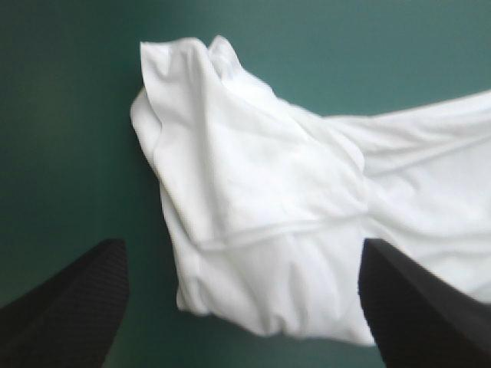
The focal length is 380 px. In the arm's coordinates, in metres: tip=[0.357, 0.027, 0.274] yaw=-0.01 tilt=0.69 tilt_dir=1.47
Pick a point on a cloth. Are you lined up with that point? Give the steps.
Cloth: at (275, 188)
Going straight down, the gripper lands at: (228, 280)
Offset right in the image ≈ 0.038 m
Offset up in the image ≈ 0.070 m
Image right, in the arm's axes = (cos(yaw), sin(yaw)) = (cos(-0.01), sin(-0.01)) = (1.000, -0.010)
Image up, in the arm's axes = (-sin(yaw), cos(yaw)) = (0.010, 1.000)
Move = offset right × image right + offset up × image up = 0.038 × (1.000, -0.010) + 0.070 × (0.010, 1.000) = (0.039, 0.070) m
New position = tip + move = (0.357, 0.027) + (0.039, 0.070) = (0.396, 0.097) m
Length of the move = √(0.039² + 0.070²) = 0.080 m
Lined up (within 0.02 m)? 0.080 ≥ 0.02, so no
